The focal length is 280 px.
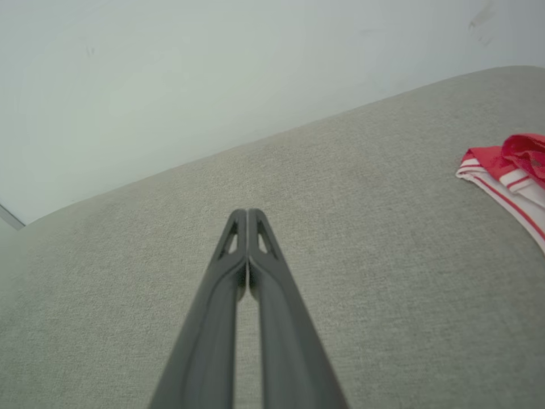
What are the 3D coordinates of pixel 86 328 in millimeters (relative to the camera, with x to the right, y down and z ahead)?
(-197, 131, 271)

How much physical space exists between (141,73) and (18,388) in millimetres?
601

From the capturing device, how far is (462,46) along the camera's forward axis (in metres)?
0.564

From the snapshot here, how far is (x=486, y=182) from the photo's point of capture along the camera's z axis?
25.3 centimetres

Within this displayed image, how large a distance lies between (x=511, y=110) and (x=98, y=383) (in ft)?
1.652

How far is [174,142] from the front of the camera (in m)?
0.700

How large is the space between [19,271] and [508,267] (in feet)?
2.064

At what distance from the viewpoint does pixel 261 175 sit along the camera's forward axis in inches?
14.79

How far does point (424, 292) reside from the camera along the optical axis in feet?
0.667

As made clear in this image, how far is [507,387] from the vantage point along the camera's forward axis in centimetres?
15.7

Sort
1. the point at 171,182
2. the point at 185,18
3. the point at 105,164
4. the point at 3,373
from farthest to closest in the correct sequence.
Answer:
1. the point at 105,164
2. the point at 185,18
3. the point at 171,182
4. the point at 3,373

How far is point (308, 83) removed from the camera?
2.006 ft

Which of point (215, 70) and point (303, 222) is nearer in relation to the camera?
point (303, 222)

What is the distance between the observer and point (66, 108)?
2.113ft

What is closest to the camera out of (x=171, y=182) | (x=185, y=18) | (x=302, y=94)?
(x=171, y=182)

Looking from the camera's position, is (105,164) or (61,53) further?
(105,164)

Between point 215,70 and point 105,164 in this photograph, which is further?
point 105,164

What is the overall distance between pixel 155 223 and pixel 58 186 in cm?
67.1

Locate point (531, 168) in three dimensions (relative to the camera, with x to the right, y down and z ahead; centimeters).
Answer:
(19.6, -2.7, 22.2)

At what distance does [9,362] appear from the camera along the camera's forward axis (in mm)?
270

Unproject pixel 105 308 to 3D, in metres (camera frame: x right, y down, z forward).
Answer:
(-0.180, 0.113, 0.281)

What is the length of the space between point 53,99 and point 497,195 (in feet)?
2.860

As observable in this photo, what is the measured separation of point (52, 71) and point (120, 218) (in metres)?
0.468
